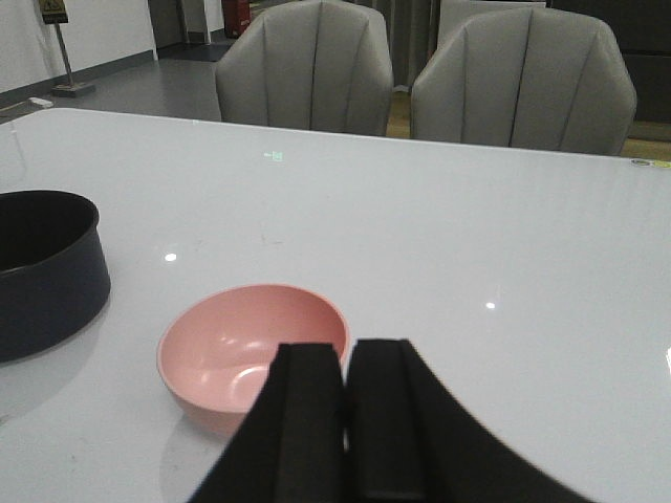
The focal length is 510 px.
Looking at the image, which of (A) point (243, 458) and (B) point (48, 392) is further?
(B) point (48, 392)

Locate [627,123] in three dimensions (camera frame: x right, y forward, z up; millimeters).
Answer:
(595, 1050, 234)

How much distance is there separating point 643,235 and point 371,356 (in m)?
0.607

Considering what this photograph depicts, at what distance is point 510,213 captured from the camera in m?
0.653

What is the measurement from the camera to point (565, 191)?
2.312ft

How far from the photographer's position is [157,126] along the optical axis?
0.977m

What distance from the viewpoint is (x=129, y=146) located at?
88.7 cm

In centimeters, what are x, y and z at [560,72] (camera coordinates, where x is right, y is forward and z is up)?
(50.6, 115.6, 37.0)

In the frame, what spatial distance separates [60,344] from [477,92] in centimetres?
105.9

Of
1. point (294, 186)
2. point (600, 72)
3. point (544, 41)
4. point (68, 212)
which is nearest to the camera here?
point (68, 212)

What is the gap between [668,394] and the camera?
0.394 meters

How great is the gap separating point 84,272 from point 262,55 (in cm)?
105.8

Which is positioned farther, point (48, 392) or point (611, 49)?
point (611, 49)

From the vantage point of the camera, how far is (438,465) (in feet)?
0.240

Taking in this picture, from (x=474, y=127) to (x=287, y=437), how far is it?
125.3 centimetres

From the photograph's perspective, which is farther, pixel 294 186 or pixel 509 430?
pixel 294 186

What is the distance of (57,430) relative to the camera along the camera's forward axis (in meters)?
0.371

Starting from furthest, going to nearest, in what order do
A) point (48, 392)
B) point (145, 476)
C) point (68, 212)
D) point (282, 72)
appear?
1. point (282, 72)
2. point (68, 212)
3. point (48, 392)
4. point (145, 476)

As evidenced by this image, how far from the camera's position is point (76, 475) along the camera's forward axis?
1.115ft

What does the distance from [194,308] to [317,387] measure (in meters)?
0.322

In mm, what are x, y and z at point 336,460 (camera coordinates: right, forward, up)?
(1, 78, -33)

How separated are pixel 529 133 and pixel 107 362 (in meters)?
1.081

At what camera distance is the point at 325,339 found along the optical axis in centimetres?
39.7
